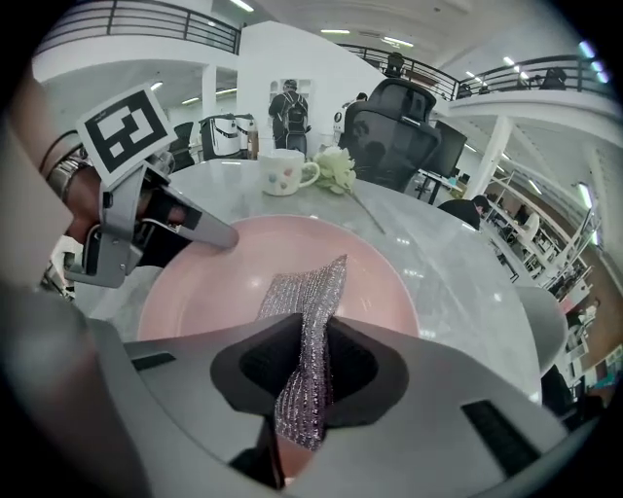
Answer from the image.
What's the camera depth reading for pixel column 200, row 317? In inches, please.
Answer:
roughly 4.5in
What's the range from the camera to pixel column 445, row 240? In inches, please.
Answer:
roughly 11.2in
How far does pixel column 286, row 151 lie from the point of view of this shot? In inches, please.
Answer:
roughly 12.7in
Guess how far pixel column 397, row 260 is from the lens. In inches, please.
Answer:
roughly 8.5in
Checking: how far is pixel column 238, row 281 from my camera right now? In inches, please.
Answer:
roughly 6.0in
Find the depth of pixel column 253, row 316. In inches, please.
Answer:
roughly 5.1in
